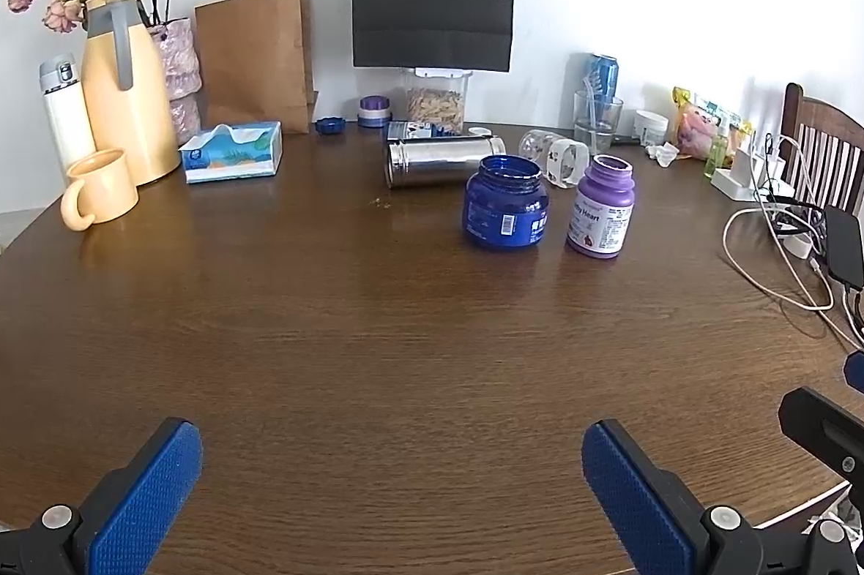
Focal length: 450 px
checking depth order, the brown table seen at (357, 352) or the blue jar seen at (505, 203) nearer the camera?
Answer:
The brown table.
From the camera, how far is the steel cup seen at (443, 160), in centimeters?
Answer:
53.5 centimeters.
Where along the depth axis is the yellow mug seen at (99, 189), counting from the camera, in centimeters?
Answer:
48.9 centimeters.
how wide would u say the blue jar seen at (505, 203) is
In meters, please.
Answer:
0.085 meters.
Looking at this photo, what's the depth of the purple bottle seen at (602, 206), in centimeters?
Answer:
41.0 centimeters.
